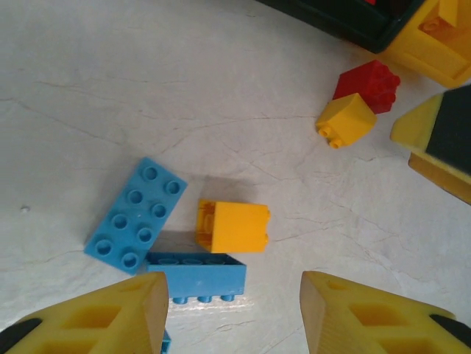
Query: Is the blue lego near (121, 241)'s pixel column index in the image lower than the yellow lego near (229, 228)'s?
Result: yes
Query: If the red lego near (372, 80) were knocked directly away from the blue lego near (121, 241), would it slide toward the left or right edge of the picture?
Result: right
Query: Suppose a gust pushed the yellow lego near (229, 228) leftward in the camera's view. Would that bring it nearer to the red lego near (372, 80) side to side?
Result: no
